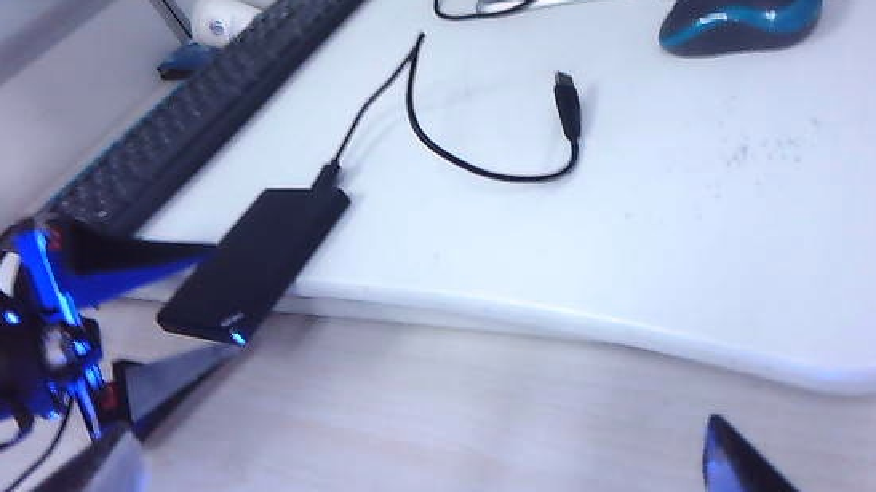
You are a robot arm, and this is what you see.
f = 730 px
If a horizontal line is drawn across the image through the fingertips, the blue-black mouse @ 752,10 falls above it.
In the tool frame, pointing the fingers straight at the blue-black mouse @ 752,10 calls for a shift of 15cm right and 7cm down.
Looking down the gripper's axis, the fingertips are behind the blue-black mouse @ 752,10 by 35cm.
